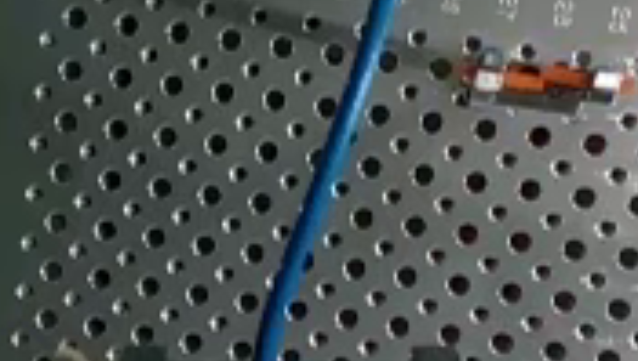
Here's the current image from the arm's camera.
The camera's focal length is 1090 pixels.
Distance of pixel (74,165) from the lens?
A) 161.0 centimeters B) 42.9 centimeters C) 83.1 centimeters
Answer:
B
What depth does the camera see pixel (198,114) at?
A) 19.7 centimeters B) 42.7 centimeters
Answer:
B
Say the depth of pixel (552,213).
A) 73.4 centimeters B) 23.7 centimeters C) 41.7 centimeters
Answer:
C
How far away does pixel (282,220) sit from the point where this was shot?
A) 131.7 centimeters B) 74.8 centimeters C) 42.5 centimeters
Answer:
C
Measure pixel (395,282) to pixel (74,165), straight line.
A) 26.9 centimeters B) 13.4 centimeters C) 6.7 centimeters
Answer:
B
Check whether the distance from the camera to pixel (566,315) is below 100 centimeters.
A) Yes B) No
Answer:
A
